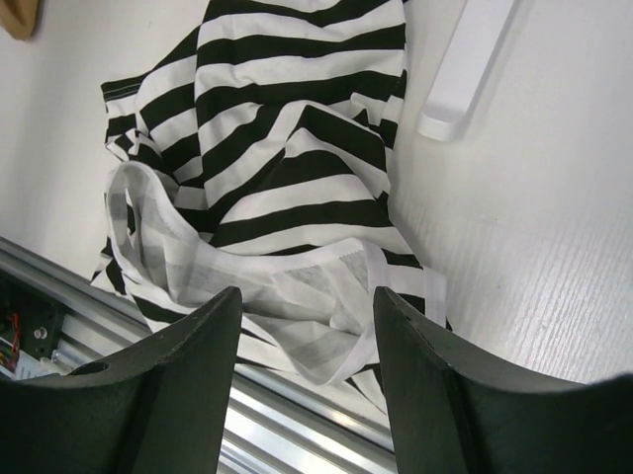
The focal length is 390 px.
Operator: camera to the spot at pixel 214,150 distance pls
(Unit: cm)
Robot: Its depth is about 31 cm.
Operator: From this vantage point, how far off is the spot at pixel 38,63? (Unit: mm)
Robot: About 448 mm from the camera.
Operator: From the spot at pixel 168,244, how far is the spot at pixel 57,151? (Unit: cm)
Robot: Straight line: 26 cm.
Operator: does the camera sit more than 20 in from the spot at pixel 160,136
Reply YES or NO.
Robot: NO
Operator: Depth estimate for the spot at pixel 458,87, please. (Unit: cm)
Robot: The spot at pixel 458,87 sits about 26 cm away.
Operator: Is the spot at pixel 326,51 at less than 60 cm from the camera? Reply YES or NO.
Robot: YES
